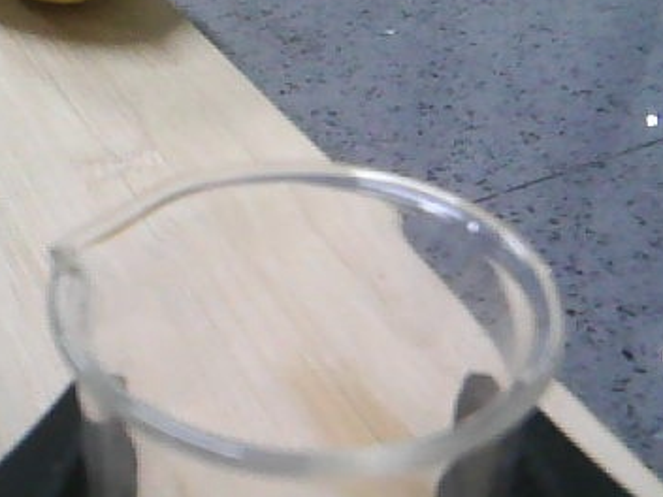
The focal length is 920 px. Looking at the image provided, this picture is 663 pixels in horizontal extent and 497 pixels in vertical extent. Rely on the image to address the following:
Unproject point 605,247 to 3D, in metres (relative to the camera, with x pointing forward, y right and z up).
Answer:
(0.236, 0.069, 0.000)

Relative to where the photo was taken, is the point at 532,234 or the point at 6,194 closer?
the point at 6,194

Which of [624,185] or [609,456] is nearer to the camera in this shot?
[609,456]

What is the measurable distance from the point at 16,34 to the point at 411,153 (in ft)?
0.396

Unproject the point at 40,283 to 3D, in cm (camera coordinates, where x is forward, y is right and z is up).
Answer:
(18.5, -5.9, -0.7)

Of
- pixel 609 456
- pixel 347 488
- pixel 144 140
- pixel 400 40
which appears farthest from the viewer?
pixel 400 40

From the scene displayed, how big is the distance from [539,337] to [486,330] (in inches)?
0.50

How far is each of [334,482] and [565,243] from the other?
0.553ft

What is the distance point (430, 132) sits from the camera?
0.273 meters

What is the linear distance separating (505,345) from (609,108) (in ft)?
0.679

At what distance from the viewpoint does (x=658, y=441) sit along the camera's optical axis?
0.618 feet

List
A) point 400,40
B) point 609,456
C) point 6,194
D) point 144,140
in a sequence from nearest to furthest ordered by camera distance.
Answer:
1. point 609,456
2. point 6,194
3. point 144,140
4. point 400,40

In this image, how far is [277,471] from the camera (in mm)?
69

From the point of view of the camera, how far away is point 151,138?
0.750 ft

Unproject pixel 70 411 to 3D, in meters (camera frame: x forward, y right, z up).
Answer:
(0.104, -0.029, -0.018)

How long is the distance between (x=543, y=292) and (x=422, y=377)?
0.026 meters

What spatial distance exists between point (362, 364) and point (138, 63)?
0.515 ft

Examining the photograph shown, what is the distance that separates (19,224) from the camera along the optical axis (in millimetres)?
199

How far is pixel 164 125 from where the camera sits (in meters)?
0.234

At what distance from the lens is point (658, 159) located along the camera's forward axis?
27.0cm

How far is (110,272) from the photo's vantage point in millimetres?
107

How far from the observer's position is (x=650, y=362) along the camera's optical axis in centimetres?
20.5
